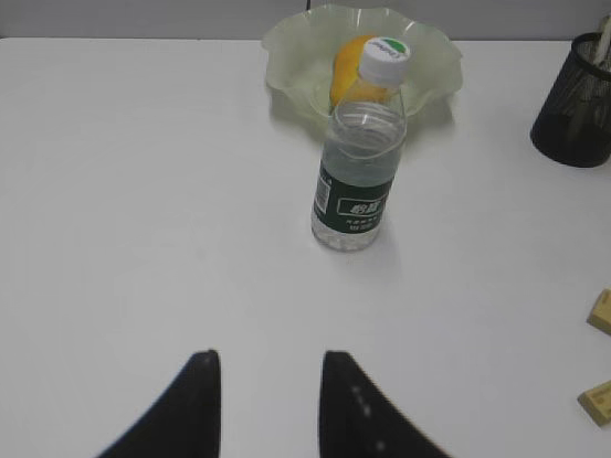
Aligning the TCP with the bottle located at (356, 166) requires a shift to the right.
The forward offset of the bottle located at (356, 166) from the gripper's fingertips along the approach axis is 28.3 cm.
